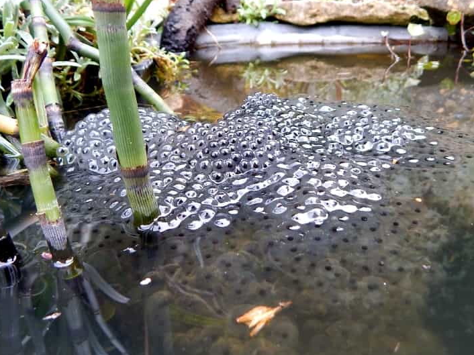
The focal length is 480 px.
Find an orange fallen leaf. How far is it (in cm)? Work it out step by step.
Location: (260, 316)
Endpoints: (239, 323), (291, 301)
Size in pixels = sqrt((291 - 239)**2 + (323 - 301)**2) = 56 px
Physical size ~ 2.5 cm
Depth = focal length * physical size / size in pixels = 480 * 2.5 / 56 = 21.4 cm
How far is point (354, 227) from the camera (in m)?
0.248
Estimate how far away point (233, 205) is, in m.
0.265
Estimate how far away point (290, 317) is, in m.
0.209
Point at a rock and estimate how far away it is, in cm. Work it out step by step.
Location: (348, 12)
Endpoints: (277, 11), (428, 15)
Size in pixels = sqrt((428 - 277)**2 + (15 - 11)**2) = 151 px
Physical size ~ 20.2 cm
Depth = focal length * physical size / size in pixels = 480 * 20.2 / 151 = 64.2 cm
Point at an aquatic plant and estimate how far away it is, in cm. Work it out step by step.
Location: (39, 157)
Endpoints: (35, 40), (59, 266)
Size in pixels = sqrt((59 - 35)**2 + (266 - 40)**2) = 227 px
Physical size ~ 10.2 cm
Depth = focal length * physical size / size in pixels = 480 * 10.2 / 227 = 21.6 cm
